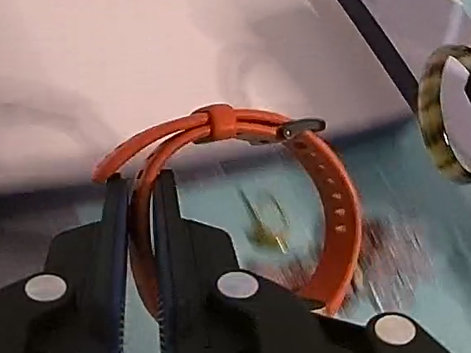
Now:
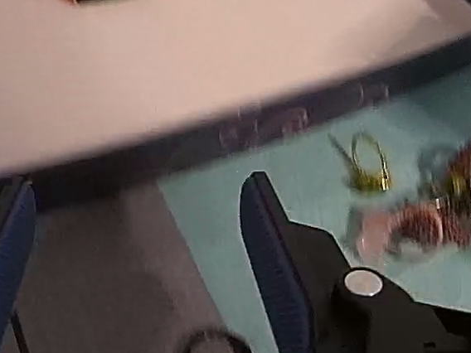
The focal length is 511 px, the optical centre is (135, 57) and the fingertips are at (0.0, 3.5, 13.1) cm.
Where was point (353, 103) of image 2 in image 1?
[265, 162]
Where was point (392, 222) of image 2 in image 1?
[282, 278]
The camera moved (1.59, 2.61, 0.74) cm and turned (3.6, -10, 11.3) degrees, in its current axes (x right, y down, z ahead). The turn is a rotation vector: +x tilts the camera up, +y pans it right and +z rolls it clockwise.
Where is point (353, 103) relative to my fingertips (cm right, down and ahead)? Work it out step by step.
Same point in image 1: (265, 162)
Lens distortion: significant, but it mostly cancels in the depth
Corrected for the turn = (265, 162) rotated by (-3.6, 10, -11.3) degrees = (391, 165)
Parallax in y = 165 - 103 = 62 px
Pixels from centre = 165 - 57 = 108 px
Depth = (focal length · move down - pixels from centre · move ahead) / parallax = (511 · 2.61 - 108 · 0.74) / 62 = (1333.71 - 79.92) / 62 = 1253.79 / 62 = 20.2 cm
Right of the camera ≈ 9.3 cm
Down from the camera ≈ 2.0 cm
Offset = (right, down, depth) - fingertips = (9.3, 2.0, 20.2) - (0.0, 3.5, 13.1) = (9.3, -1.5, 7.1) cm
Would the fingertips close on that exact spot? no
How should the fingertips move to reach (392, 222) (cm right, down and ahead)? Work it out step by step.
Same point in image 1: (282, 278)
Lens distortion: significant, but it mostly cancels in the depth
Corrected for the turn = (282, 278) rotated by (-3.6, 10, -11.3) degrees = (440, 290)
Parallax in y = 290 - 222 = 68 px
Pixels from centre = 290 - 57 = 233 px
Depth = (focal length · move down - pixels from centre · move ahead) / parallax = (511 · 2.61 - 233 · 0.74) / 68 = (1333.71 - 172.42) / 68 = 1161.29 / 68 = 17.1 cm
Right of the camera ≈ 9.9 cm
Down from the camera ≈ 6.4 cm
Offset = (right, down, depth) - fingertips = (9.9, 6.4, 17.1) - (0.0, 3.5, 13.1) = (9.9, 2.9, 4.0) cm
Would the fingertips close on that exact spot? no
